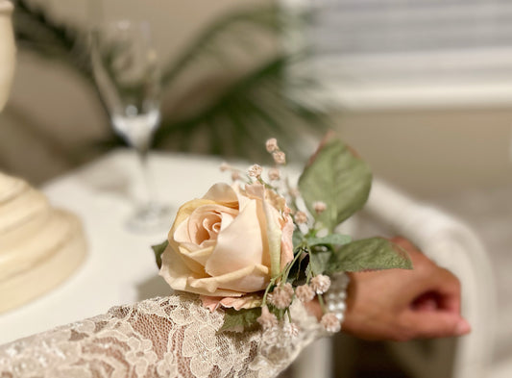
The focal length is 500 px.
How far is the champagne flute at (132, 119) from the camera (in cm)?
65.5
